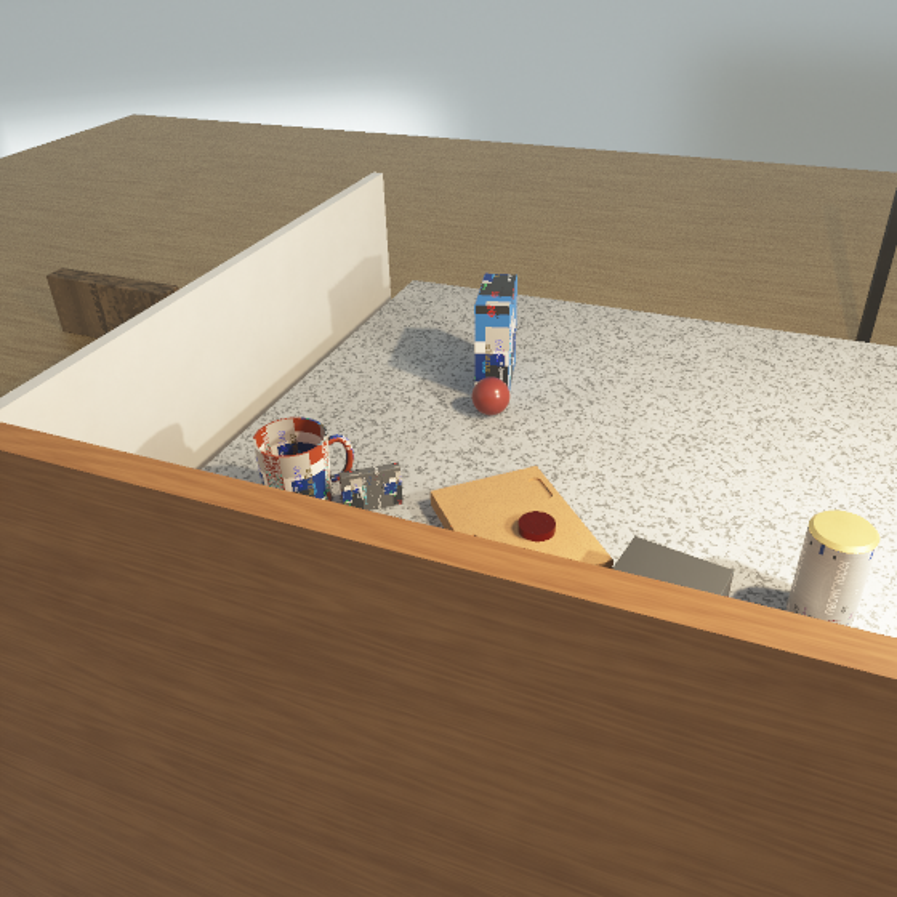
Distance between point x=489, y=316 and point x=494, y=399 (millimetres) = 122
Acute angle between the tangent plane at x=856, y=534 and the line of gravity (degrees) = 90
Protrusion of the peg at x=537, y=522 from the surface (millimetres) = 11
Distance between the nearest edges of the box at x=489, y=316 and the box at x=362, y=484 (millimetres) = 276
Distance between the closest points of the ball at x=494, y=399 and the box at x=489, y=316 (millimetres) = 14
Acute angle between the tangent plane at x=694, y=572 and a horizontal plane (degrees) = 0
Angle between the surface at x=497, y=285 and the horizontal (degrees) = 0
